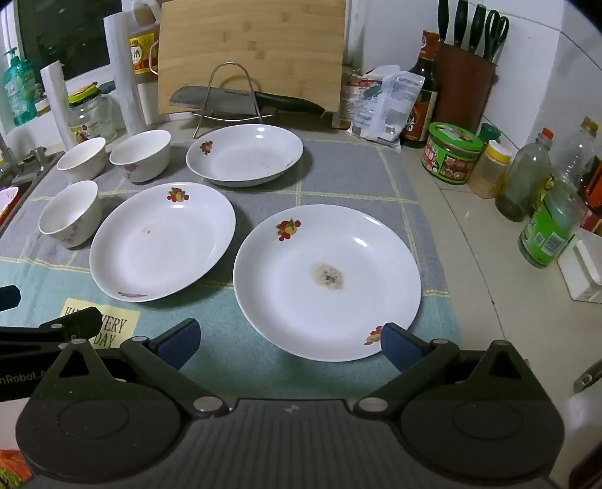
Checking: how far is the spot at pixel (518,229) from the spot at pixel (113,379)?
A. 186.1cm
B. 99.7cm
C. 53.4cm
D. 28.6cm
C

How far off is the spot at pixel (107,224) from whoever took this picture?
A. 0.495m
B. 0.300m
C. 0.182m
B

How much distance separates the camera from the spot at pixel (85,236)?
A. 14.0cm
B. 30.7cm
B

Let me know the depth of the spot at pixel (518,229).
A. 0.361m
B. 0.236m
A

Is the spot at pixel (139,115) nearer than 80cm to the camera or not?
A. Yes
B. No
A

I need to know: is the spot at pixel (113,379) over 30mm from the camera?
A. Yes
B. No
A

